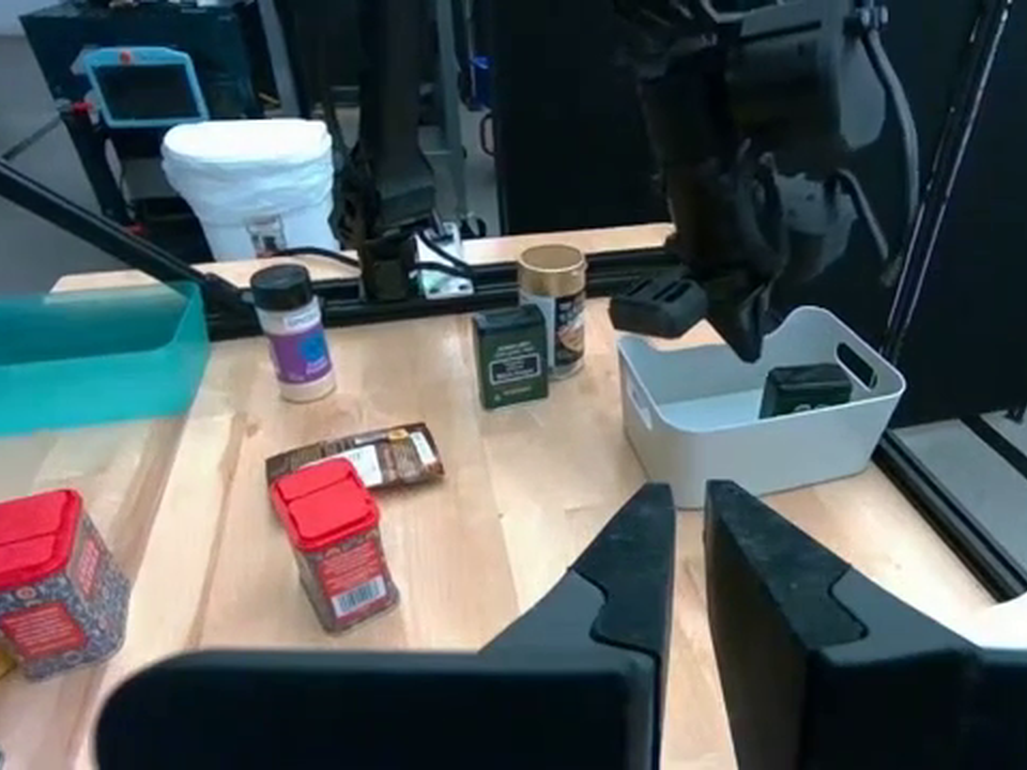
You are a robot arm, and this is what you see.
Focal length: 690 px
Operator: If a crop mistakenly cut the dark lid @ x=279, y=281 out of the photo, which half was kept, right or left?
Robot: Right.
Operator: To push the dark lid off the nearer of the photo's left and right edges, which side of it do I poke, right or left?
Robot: Right.
